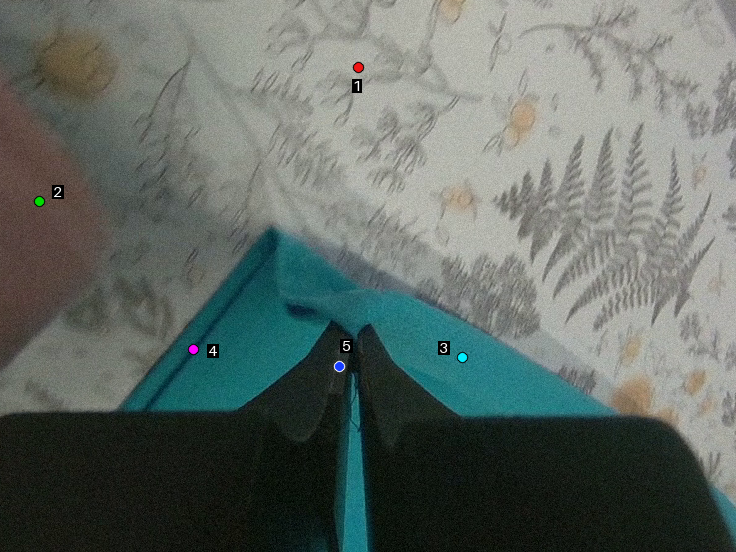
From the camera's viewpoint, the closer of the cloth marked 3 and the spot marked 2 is the spot marked 2.
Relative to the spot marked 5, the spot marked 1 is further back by 7 centimetres.
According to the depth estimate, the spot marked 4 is 18 centimetres from the camera.
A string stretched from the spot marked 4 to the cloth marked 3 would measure 10 centimetres.
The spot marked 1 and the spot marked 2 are 12 centimetres apart.
